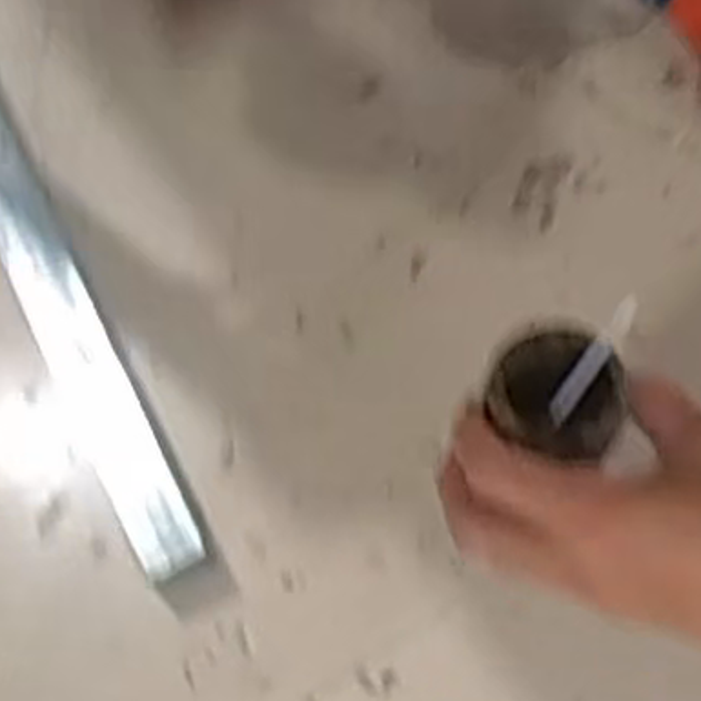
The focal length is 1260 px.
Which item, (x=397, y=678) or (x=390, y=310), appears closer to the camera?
(x=397, y=678)

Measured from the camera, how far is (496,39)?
108.0 centimetres

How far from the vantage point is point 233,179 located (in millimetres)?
1044

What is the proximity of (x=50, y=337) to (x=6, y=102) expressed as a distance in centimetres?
19.1

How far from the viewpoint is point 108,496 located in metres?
0.968

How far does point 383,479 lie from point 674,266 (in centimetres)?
30.1

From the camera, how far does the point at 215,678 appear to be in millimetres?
918

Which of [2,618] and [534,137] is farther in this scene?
[534,137]

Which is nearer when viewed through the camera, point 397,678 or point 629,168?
point 397,678

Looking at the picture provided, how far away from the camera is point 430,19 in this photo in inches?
42.66

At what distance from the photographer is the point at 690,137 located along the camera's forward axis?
1.067 m

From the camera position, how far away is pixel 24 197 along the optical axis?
1017mm

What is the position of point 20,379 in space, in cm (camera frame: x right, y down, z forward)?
(-26.9, 2.4, 103.6)

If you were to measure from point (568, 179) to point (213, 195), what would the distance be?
297mm

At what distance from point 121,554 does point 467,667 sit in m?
0.275

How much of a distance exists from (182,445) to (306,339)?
0.139 m

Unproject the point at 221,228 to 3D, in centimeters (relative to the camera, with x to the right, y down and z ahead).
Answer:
(-10.5, -9.9, 103.9)

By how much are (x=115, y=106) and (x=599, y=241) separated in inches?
16.25

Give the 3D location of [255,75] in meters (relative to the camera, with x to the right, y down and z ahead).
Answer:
(-0.078, -0.225, 1.057)

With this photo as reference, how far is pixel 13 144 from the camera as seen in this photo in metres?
1.024

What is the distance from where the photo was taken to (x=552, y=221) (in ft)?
3.478
